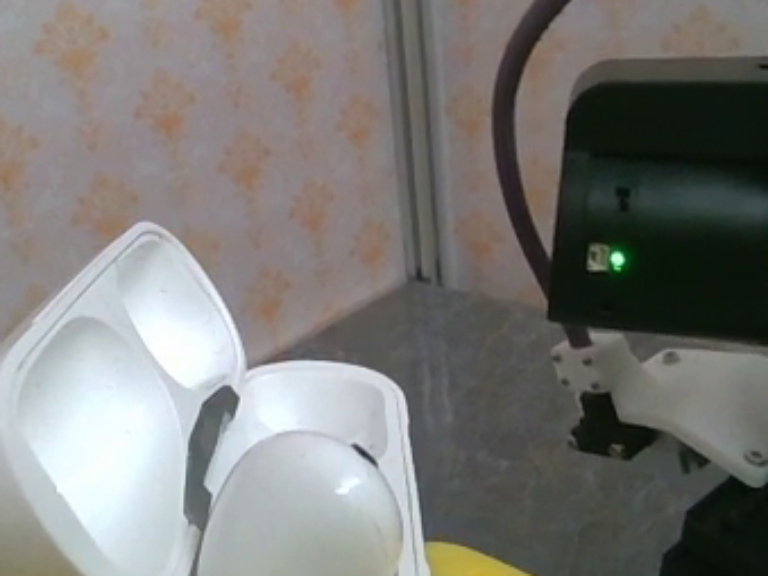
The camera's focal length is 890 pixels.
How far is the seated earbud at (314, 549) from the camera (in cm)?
6.7
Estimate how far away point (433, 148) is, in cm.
87.1
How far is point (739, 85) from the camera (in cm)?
19.9
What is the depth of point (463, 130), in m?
0.856
